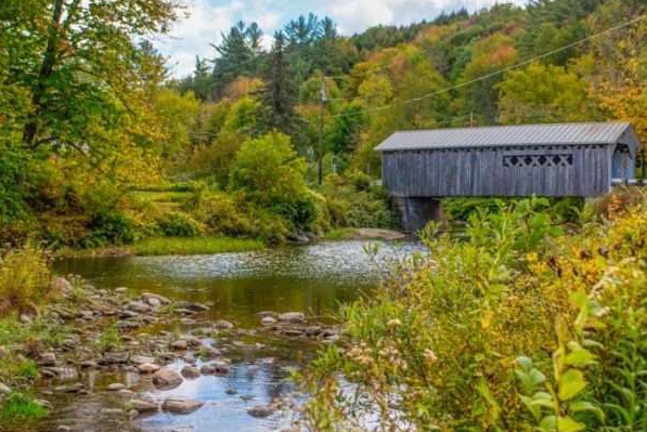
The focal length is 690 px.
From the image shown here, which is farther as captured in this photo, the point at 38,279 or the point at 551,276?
the point at 38,279

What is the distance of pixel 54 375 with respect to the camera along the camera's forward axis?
8.20m

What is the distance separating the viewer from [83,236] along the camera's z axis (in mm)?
21225

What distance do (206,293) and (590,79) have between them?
26168 millimetres

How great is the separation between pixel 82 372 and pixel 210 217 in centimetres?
1825

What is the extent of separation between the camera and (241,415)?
7.03m

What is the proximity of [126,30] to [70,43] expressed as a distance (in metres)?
1.53

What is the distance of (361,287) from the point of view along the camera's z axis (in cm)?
1529

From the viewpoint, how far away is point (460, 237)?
513cm

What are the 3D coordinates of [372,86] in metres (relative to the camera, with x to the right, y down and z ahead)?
(4.31, -11.32, 59.79)

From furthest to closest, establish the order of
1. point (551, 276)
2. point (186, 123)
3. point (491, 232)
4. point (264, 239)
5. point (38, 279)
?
point (186, 123) → point (264, 239) → point (38, 279) → point (491, 232) → point (551, 276)

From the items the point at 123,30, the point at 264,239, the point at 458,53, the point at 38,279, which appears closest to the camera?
the point at 38,279

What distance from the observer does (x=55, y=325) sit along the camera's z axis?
33.1 ft

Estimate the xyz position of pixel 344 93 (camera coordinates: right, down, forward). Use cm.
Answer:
(207, -1179, 6646)

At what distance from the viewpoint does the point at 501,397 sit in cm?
242

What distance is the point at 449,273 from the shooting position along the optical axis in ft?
11.6

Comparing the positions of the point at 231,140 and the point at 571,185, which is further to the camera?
the point at 231,140

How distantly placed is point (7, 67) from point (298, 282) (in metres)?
8.36

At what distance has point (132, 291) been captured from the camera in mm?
14452

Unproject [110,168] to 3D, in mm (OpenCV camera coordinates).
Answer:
(-5774, -1308, 19553)

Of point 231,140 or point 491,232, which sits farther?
point 231,140

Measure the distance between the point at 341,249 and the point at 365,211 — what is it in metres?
9.06

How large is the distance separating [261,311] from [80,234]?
10415 mm
